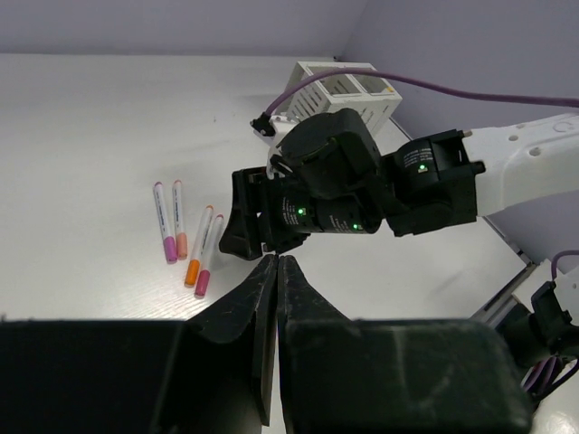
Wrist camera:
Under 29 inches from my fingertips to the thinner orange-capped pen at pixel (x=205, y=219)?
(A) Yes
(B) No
(A) Yes
